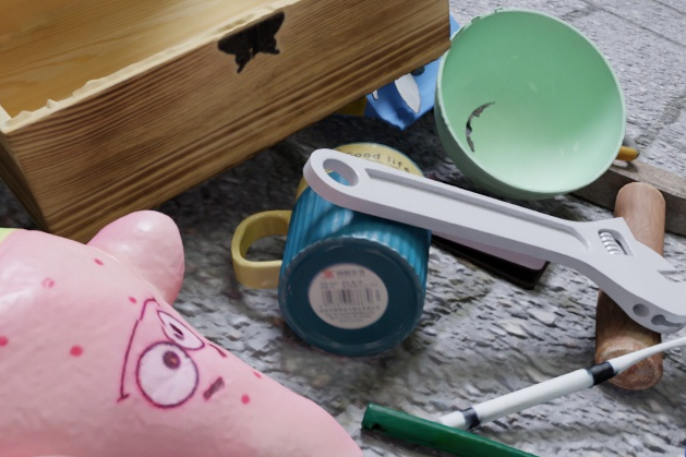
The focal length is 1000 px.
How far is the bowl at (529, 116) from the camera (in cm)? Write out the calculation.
Edge pixels: (433, 110), (625, 110)
True span ≈ 14.6 cm
Apparent span = 625 - 433 = 192 px
Depth = focal length · true span / apparent span = 1000 · 14.6 / 192 = 76.0 cm
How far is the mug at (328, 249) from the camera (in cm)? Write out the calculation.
Edge pixels: (345, 144), (345, 356)
True span ≈ 12.1 cm
Apparent span = 356 - 144 = 212 px
Depth = focal length · true span / apparent span = 1000 · 12.1 / 212 = 57.1 cm
